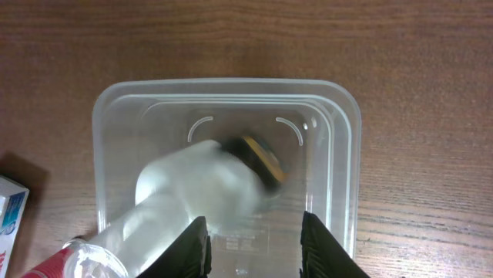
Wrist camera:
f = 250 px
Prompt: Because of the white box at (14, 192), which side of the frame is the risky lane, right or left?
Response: left

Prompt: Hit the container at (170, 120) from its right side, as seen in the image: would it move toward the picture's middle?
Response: no

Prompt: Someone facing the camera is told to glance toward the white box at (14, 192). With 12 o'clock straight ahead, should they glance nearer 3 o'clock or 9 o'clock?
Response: 3 o'clock

